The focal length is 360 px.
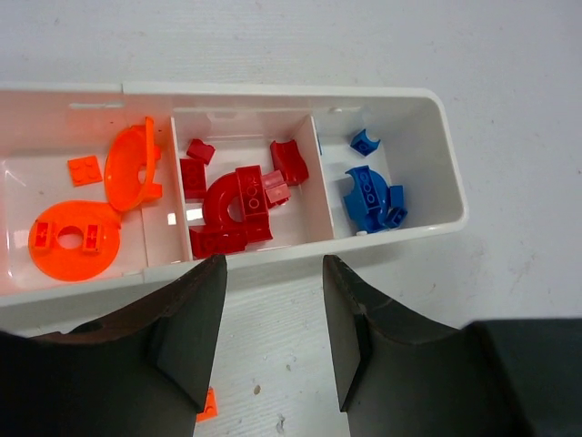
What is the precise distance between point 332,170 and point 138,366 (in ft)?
0.733

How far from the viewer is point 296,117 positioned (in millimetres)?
231

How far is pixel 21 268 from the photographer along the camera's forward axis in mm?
195

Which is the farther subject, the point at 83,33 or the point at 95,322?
the point at 83,33

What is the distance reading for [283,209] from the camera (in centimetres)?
25.0

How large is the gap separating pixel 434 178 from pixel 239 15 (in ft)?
0.632

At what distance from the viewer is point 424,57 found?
0.332 meters

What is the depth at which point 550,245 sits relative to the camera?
0.342 m

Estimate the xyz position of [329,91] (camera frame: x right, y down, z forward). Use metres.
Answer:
(0.022, -0.079, 0.212)

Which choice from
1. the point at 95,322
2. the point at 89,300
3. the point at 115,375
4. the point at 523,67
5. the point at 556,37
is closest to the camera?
the point at 115,375

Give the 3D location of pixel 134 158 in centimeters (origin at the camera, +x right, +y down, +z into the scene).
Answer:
(-9.5, -3.9, 21.3)

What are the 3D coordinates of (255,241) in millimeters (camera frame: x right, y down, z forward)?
(-24, 11, 221)

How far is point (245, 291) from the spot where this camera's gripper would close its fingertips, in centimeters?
9.5

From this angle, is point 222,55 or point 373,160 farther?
point 373,160

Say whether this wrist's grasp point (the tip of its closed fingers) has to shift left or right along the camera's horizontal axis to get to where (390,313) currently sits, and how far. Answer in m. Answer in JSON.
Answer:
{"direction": "right", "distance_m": 0.029}

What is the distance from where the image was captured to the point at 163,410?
7.7 cm

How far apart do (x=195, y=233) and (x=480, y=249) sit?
24.5 cm

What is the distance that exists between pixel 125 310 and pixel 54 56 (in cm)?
21.5

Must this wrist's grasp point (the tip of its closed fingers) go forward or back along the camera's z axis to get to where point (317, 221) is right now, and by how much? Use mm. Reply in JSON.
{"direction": "forward", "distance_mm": 87}

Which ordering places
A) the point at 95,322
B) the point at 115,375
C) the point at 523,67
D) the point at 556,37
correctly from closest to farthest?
the point at 115,375, the point at 95,322, the point at 523,67, the point at 556,37

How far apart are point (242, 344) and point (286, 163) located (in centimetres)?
12.3

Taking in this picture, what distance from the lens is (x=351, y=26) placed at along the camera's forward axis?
309mm

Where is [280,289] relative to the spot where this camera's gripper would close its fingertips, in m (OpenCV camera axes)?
(-0.003, 0.029, 0.095)

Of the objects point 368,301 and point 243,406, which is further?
point 243,406

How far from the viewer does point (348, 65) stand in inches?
11.82

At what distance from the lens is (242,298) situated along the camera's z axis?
0.770 ft

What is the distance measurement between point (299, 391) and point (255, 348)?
0.138ft
